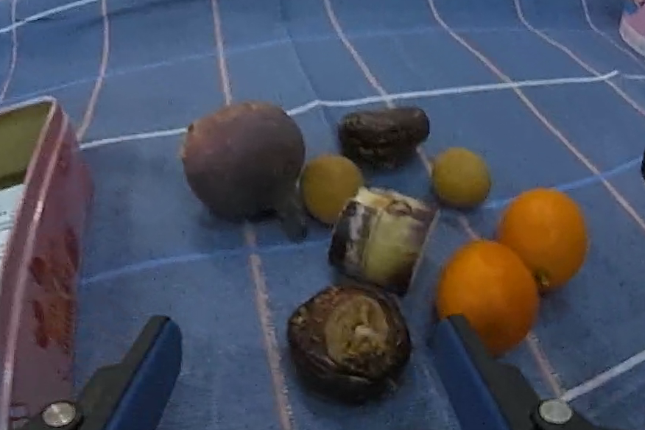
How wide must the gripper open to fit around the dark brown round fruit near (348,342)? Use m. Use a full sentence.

The dark brown round fruit near (348,342) measures 0.036 m across.

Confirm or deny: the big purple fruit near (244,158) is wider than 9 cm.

No

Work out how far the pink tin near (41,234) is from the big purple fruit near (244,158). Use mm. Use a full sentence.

Going straight from the pink tin near (41,234) to the big purple fruit near (244,158) covers 79 mm.

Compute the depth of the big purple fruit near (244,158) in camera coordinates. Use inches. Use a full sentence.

From the viewpoint of this photo, the big purple fruit near (244,158) is 6.4 in away.

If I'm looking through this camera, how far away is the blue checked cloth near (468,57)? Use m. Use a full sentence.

The distance from the camera to the blue checked cloth near (468,57) is 0.290 m.

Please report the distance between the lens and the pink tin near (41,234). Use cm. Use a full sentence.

Along the camera's viewing axis, the pink tin near (41,234) is 13.9 cm out.

